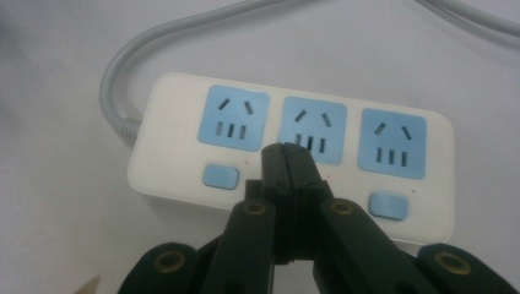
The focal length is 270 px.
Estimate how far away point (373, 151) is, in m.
0.14
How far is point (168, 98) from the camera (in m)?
0.15
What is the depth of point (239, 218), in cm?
6.8
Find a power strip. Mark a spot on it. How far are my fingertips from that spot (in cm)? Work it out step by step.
Where the fingertips would meet: pixel (280, 162), depth ≈ 11.2 cm
Power strip: pixel (379, 145), depth ≈ 13.7 cm
Ahead = object depth - fingertip depth = 13.7 - 11.2 = 2.5 cm
Right of the fingertips ≈ 5.3 cm
Down from the fingertips ≈ -0.7 cm
Total distance = sqrt(ahead^2 + right^2 + down^2) = sqrt(2.5^2 + 5.3^2 + (-0.7)^2) = 5.9 cm
